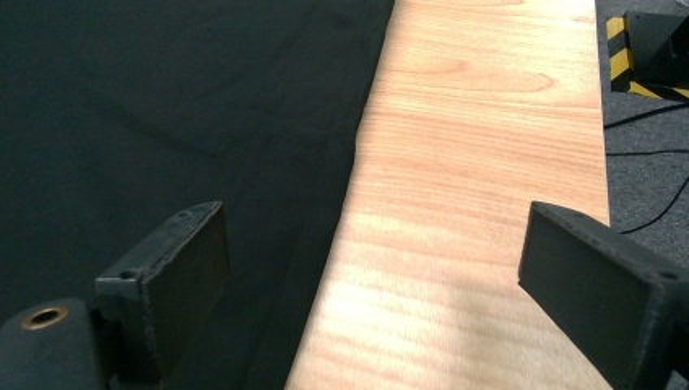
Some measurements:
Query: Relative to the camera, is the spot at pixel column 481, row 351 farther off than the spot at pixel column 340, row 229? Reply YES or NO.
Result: NO.
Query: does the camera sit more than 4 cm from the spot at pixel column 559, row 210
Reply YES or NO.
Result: YES.
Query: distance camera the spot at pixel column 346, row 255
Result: 13.5 cm.
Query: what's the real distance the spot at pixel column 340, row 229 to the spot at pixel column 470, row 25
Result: 13.9 cm.
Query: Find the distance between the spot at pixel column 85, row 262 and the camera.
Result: 14.0 cm.
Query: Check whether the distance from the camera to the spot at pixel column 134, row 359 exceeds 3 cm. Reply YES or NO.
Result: YES.
